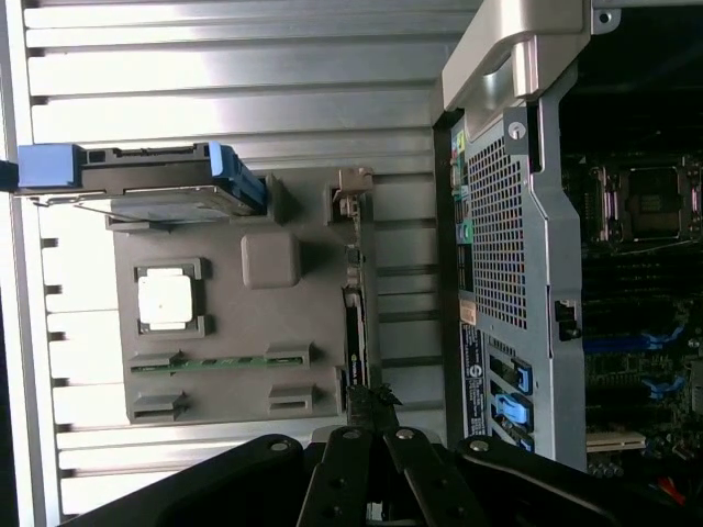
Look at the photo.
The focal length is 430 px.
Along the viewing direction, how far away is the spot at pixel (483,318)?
302 mm
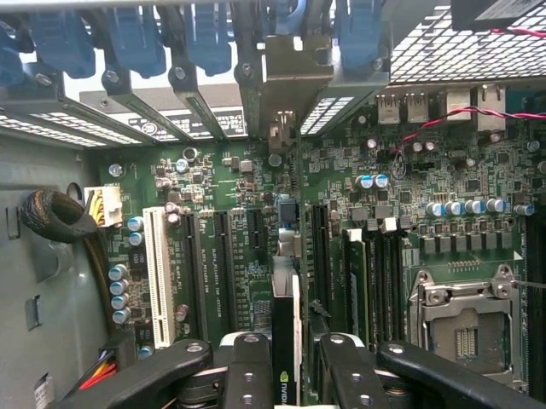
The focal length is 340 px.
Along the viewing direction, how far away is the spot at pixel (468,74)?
170 mm
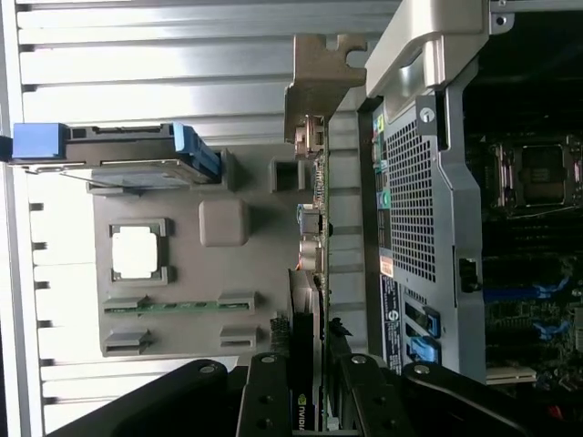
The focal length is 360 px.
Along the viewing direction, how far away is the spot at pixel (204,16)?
365 mm
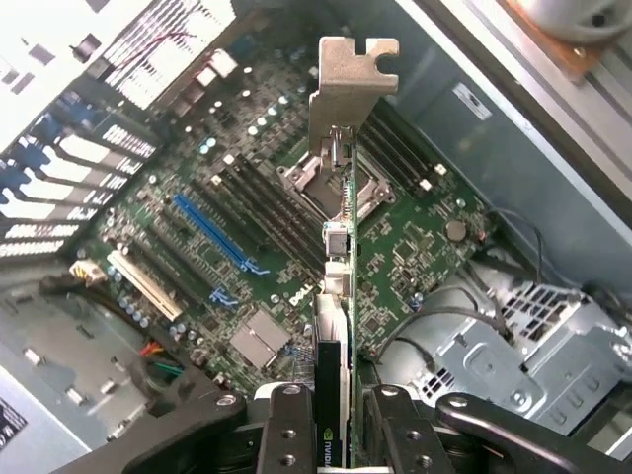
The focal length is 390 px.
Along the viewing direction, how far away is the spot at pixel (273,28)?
372 mm
